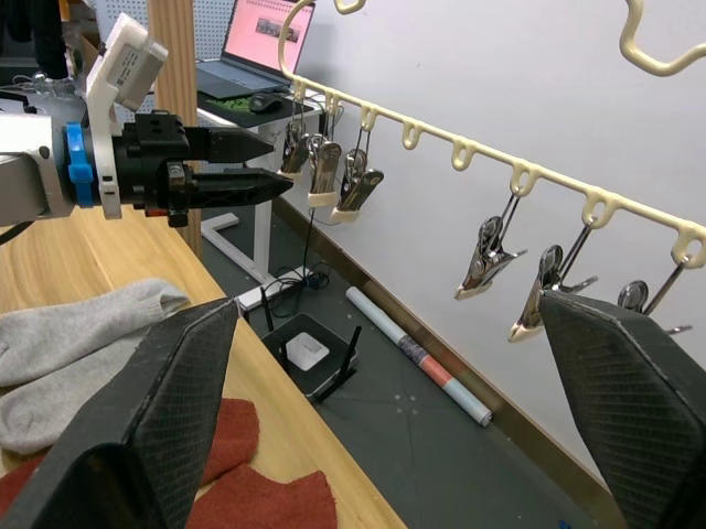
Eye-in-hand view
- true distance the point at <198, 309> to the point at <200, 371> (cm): 1.6
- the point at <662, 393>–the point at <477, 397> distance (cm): 117.4
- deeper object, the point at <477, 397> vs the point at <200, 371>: point at <477, 397>
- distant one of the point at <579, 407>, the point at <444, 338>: point at <444, 338>
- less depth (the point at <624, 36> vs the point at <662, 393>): point at <662, 393>
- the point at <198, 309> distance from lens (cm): 9.2
